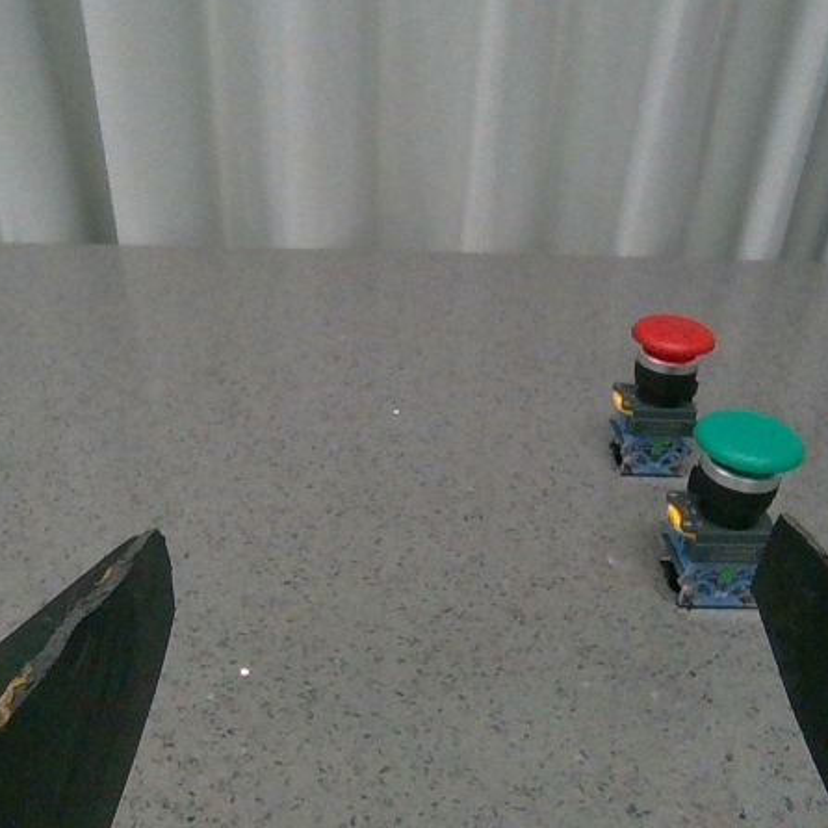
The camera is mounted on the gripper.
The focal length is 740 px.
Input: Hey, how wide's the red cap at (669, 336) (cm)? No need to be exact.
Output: I'd put it at 4 cm.
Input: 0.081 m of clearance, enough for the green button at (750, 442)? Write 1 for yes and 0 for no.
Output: 1
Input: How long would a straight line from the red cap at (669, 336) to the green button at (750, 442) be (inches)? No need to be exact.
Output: Roughly 4 in.
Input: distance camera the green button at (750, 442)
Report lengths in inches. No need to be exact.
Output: It's roughly 10 in from the lens.
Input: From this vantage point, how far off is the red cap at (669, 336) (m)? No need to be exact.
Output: Close to 0.34 m.
